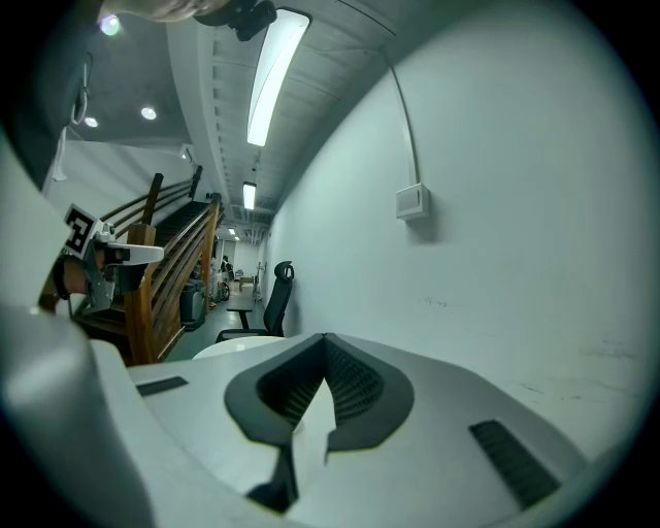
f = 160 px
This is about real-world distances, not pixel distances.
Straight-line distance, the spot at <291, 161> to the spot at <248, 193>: 0.95 metres.
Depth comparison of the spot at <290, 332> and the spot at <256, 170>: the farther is the spot at <256, 170>.
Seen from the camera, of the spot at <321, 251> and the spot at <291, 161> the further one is the spot at <291, 161>.
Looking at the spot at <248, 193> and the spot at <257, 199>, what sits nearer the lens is the spot at <248, 193>.
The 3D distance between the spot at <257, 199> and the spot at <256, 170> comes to 1.17 metres.
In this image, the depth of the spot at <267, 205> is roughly 3.38 metres.
